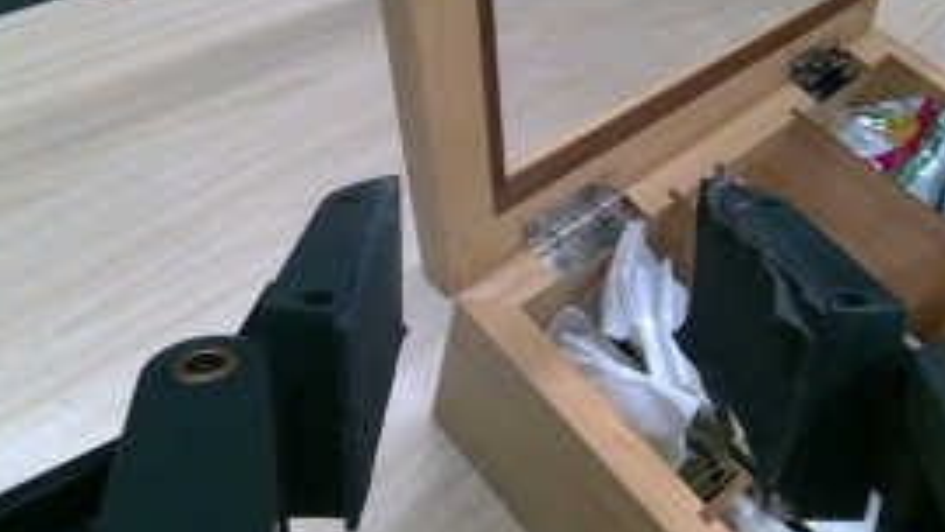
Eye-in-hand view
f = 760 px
Query: To grasp the lid hinge at (575, 229), what opening width is needed in cm? Leave out the unit.
Result: 1.8
Query: depth of the lid hinge at (575, 229)
Use cm. Leave out the unit.
Result: 22.3
